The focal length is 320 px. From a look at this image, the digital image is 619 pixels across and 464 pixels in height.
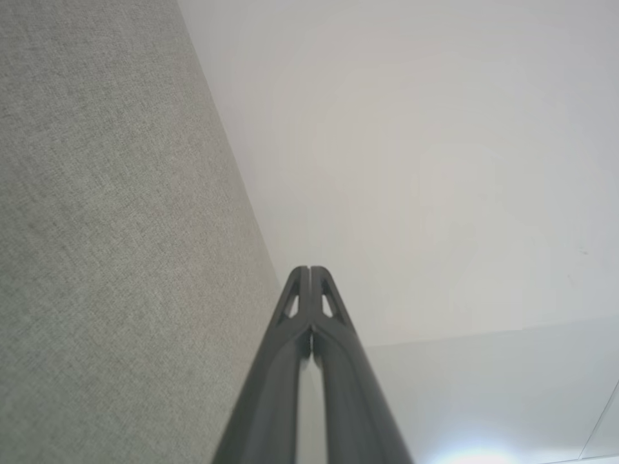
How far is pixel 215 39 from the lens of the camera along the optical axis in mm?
490

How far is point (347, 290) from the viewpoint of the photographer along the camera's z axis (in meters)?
0.76

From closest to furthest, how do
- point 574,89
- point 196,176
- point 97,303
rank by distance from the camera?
point 97,303 → point 196,176 → point 574,89

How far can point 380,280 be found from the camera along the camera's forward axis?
74.2cm

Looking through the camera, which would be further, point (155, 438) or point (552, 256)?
point (552, 256)

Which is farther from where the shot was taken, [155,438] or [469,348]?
[469,348]

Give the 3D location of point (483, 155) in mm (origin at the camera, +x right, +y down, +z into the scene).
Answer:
(306, -135, 540)

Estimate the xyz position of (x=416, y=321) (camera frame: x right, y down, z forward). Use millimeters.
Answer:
(275, 230, 807)

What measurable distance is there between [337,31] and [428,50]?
5.64 inches

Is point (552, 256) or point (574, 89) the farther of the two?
point (552, 256)

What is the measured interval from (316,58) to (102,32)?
36.0cm

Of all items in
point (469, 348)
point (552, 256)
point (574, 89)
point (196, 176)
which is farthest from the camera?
point (469, 348)

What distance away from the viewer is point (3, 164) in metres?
0.13

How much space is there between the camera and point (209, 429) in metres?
0.25

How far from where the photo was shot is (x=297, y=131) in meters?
0.57

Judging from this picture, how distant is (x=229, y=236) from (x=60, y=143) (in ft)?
0.61

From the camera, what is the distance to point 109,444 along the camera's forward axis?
0.548ft

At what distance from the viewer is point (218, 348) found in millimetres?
278

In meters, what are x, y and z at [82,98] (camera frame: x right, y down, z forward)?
(-0.134, -0.079, 0.180)

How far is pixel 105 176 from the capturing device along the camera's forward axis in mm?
188

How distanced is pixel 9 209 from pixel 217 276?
0.574 feet

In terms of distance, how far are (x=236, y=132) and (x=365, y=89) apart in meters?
0.24

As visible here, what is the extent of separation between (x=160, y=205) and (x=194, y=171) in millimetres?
65
